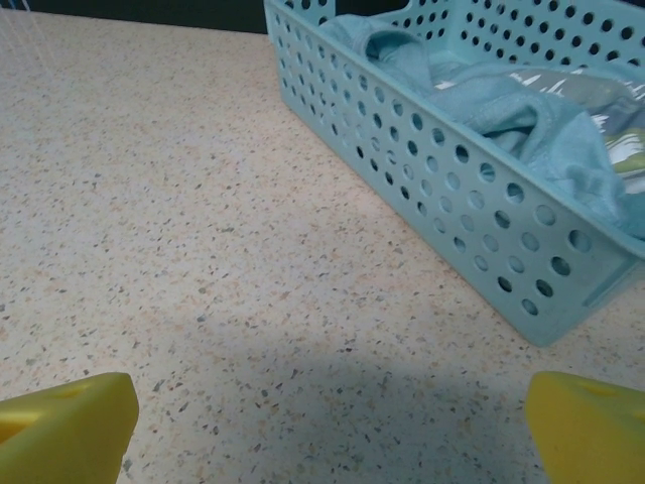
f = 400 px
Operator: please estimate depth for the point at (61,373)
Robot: About 17.6 centimeters from the camera.
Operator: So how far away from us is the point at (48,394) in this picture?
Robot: 7.9 centimeters from the camera.
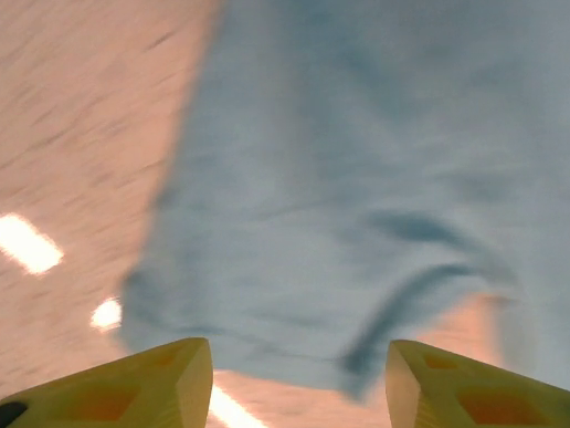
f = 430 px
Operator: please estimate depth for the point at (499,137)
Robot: About 22.2 centimeters from the camera.
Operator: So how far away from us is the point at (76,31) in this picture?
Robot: 17.6 centimeters from the camera.
